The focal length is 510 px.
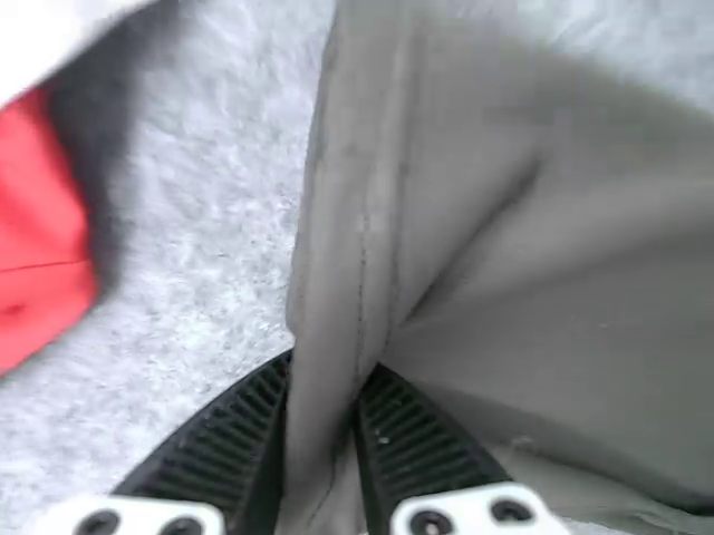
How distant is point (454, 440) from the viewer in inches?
3.46

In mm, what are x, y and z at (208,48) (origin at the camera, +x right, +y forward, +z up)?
(-36, 133, 56)

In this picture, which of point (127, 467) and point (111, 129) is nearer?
point (111, 129)

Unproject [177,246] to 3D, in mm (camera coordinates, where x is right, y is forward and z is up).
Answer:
(-52, 158, 5)

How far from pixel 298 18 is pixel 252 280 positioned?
7.8 cm

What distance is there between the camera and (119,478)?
20.1 cm

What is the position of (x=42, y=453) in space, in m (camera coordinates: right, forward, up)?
(-0.116, 0.195, -0.073)

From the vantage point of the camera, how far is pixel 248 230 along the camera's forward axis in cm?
15.5

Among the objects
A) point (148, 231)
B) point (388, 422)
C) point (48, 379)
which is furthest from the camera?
point (48, 379)

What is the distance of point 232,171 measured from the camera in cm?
14.7

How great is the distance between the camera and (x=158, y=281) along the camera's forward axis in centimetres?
16.3

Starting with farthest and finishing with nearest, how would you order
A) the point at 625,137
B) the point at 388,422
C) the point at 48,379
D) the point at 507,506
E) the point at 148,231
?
the point at 48,379
the point at 148,231
the point at 625,137
the point at 388,422
the point at 507,506

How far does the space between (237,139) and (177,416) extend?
0.347ft

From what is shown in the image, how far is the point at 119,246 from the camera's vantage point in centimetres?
15.8

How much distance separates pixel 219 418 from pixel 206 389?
9.3 centimetres

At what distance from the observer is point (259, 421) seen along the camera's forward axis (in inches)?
3.71

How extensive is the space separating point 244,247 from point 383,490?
9.6cm

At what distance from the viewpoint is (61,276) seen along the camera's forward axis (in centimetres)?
14.5

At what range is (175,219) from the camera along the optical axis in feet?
0.505

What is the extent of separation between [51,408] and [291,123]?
13.7 cm

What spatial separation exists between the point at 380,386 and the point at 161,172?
9.0 cm

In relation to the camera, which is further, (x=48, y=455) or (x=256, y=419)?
(x=48, y=455)

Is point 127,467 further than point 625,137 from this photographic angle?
Yes
